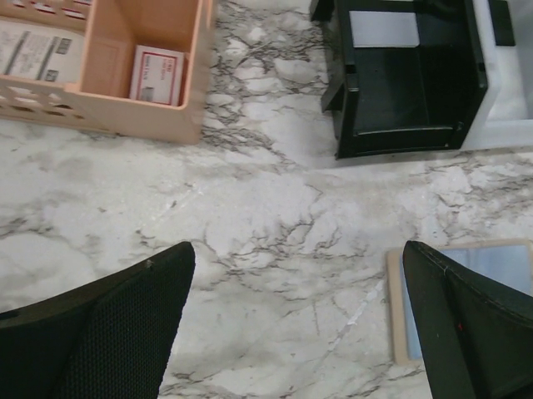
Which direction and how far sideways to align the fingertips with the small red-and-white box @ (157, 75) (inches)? Maybe 4.8 inches to the left.
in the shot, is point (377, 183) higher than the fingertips Yes.
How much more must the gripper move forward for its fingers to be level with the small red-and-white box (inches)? Close to 7.4 inches.
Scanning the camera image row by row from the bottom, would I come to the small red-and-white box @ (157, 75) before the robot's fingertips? No.
